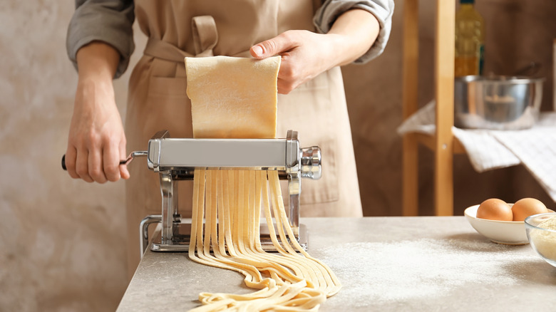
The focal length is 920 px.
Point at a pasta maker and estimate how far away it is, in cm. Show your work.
Pixel: (223, 157)
Endpoints: (160, 189), (320, 160)
Size in pixels = sqrt((320 - 160)^2 + (189 - 160)^2) = 163 px
Real size ≈ 22.4 cm
Distance from the camera = focal length * real size / size in pixels = 920 * 22.4 / 163 = 126.4 cm
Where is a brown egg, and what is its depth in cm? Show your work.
Pixel: (495, 210)
Endpoints: (477, 208), (511, 212)
Size in pixels = sqrt((511 - 477)^2 + (212 - 208)^2) = 34 px
Real size ≈ 5.0 cm
Distance from the camera = focal length * real size / size in pixels = 920 * 5.0 / 34 = 135.3 cm
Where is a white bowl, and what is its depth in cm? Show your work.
Pixel: (497, 229)
Endpoints: (464, 214), (528, 240)
Size in pixels = sqrt((528 - 464)^2 + (240 - 214)^2) = 69 px
Real size ≈ 10.0 cm
Distance from the camera = focal length * real size / size in pixels = 920 * 10.0 / 69 = 133.3 cm
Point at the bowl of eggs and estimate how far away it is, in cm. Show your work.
Pixel: (504, 219)
Endpoints: (469, 222), (553, 211)
Size in pixels = sqrt((553 - 469)^2 + (222 - 211)^2) = 85 px
Real size ≈ 12.4 cm
Distance from the camera = focal length * real size / size in pixels = 920 * 12.4 / 85 = 134.2 cm
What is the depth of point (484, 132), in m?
2.073
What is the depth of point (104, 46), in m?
1.636
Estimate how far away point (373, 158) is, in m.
2.540
